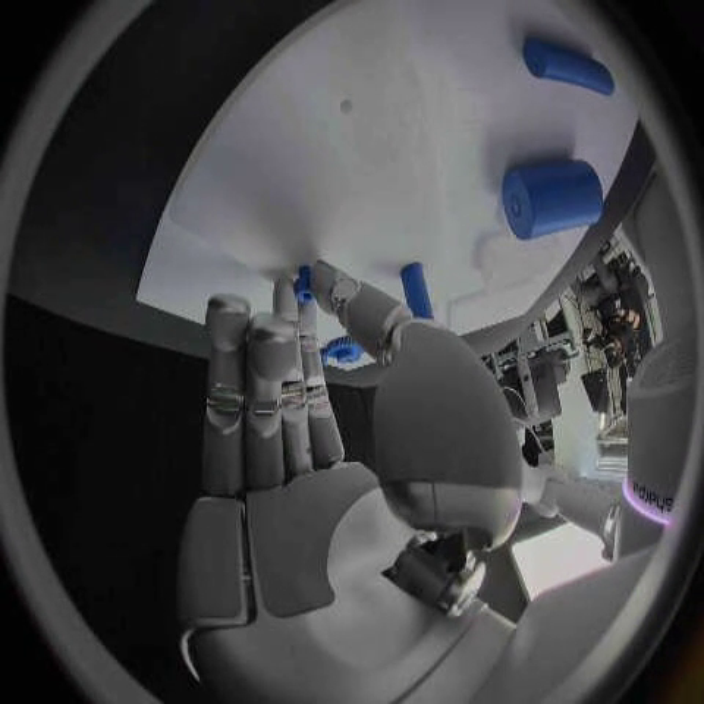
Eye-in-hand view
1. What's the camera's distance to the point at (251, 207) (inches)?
Approx. 3.0 inches
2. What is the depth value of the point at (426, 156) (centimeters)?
Approx. 6.9 centimeters
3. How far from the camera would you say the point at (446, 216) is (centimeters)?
Approx. 10.7 centimeters
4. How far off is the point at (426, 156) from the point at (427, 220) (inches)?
Approx. 1.5 inches
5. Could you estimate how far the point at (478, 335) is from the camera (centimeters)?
Approx. 38.2 centimeters
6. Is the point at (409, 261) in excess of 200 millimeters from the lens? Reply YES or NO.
NO
